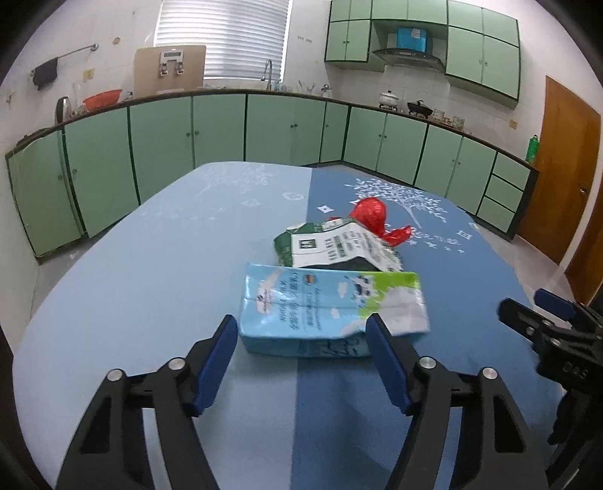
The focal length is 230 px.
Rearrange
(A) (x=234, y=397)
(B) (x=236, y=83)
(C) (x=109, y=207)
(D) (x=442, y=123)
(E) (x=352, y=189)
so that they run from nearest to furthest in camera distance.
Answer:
(A) (x=234, y=397), (E) (x=352, y=189), (C) (x=109, y=207), (B) (x=236, y=83), (D) (x=442, y=123)

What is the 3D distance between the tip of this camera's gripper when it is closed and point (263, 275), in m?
0.036

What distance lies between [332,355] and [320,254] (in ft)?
0.247

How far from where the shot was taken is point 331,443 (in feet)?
0.322

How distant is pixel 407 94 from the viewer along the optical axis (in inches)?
79.83

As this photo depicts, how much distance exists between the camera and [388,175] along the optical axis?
2240 millimetres

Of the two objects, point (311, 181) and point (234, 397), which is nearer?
point (234, 397)

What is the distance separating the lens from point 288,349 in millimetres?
132

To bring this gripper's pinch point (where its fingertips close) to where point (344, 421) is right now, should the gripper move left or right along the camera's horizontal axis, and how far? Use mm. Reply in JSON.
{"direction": "right", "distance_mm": 25}

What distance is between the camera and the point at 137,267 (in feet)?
0.633

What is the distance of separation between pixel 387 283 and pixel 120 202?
1575 mm

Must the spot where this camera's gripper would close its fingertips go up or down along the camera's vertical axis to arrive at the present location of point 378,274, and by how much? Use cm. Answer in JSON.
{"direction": "up", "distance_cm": 2.3}

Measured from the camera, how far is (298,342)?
125mm

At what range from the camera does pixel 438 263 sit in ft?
0.802

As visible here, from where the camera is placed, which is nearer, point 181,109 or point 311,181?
point 311,181

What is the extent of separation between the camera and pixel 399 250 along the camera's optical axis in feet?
0.848

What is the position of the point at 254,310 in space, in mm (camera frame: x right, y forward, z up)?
(-27, 129, -31)

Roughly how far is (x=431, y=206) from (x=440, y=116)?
2.082m

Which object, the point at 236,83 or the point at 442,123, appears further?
the point at 442,123

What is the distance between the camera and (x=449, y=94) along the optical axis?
66.07 inches

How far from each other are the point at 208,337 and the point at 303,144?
2195 mm

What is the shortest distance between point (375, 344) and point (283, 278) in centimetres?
7.0

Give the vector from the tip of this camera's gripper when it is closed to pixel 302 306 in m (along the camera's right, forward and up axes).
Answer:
(0.001, 0.005, 0.006)

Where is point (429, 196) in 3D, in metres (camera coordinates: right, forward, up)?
(0.282, 0.443, 0.133)

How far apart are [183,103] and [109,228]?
93.7 centimetres

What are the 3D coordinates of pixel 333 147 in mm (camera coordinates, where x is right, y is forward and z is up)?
(348, 2343, 1206)

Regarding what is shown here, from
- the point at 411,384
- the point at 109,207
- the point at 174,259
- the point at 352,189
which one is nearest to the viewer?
the point at 411,384
